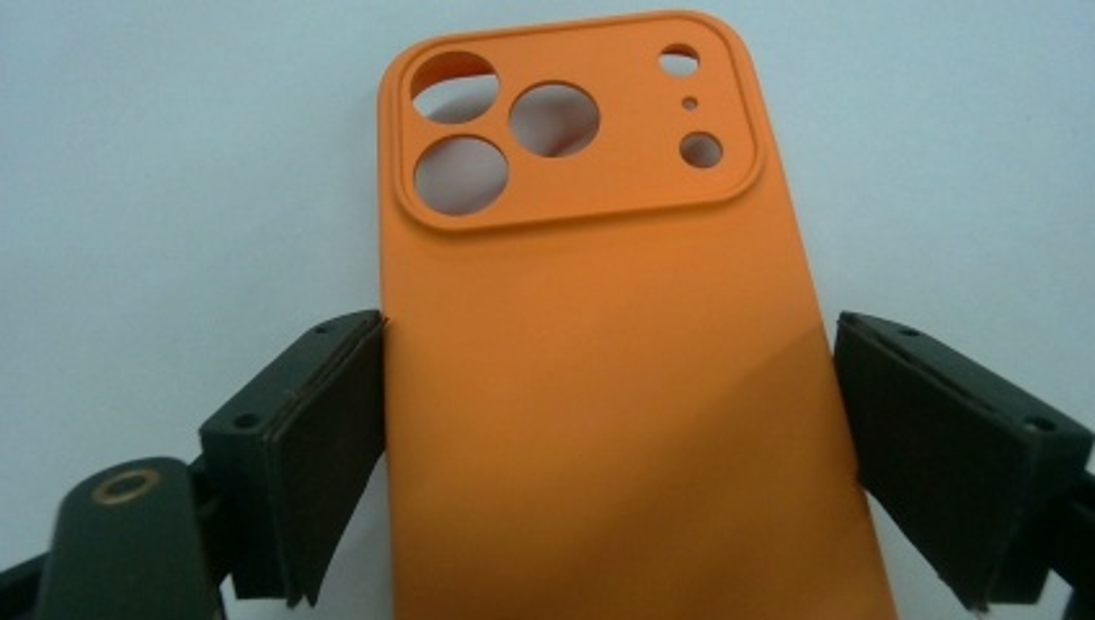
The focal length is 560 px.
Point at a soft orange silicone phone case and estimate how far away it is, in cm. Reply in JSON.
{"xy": [621, 458], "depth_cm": 8.0}
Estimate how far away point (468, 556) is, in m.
0.08
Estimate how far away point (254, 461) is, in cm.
5.7
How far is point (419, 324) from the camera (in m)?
0.09
